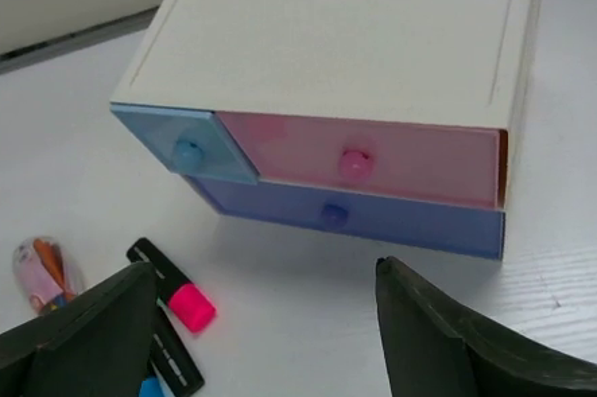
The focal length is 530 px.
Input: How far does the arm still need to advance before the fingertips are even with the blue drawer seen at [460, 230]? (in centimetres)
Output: 12.0
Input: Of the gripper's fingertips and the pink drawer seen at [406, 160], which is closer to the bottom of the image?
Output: the gripper's fingertips
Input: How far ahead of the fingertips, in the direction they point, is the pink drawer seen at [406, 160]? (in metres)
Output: 0.110
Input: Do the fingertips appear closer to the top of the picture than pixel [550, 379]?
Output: yes
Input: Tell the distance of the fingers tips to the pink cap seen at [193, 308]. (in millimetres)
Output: 267
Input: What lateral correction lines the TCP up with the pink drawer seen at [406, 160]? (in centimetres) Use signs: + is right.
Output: 6.8
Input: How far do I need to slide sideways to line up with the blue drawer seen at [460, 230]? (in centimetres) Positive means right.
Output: 11.7
